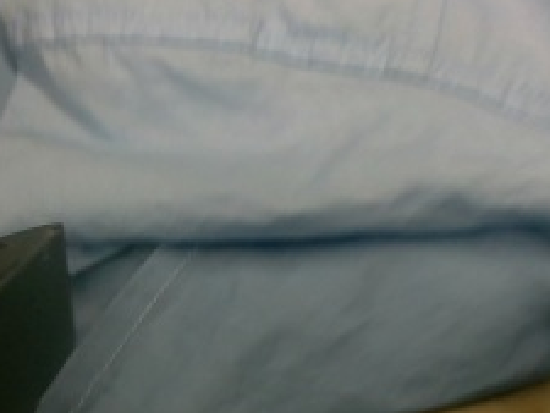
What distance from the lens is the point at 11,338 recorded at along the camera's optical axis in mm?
65

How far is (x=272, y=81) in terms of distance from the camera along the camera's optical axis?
97 mm

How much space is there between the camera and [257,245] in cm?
9.1

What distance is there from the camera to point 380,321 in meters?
0.09

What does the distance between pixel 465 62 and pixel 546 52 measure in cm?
1.6

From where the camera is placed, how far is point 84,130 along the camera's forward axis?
0.10 meters

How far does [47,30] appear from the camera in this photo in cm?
10.2

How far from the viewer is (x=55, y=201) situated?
8.8 centimetres

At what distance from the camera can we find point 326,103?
96 mm

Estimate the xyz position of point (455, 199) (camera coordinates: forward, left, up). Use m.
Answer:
(0.090, -0.030, 0.001)

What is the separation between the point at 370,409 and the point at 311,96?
0.177 ft

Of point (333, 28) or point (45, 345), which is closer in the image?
point (45, 345)

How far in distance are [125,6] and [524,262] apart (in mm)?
86

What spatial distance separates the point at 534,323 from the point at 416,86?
0.150ft

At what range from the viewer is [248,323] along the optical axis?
3.32 inches

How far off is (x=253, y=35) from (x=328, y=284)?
0.05 meters

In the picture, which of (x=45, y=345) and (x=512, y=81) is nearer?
(x=45, y=345)

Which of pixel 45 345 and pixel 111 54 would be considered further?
pixel 111 54

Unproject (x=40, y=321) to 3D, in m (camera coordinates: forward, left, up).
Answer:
(0.072, 0.032, -0.016)

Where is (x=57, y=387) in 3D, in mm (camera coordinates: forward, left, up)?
(82, 34, -28)

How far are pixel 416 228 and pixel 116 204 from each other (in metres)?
0.05
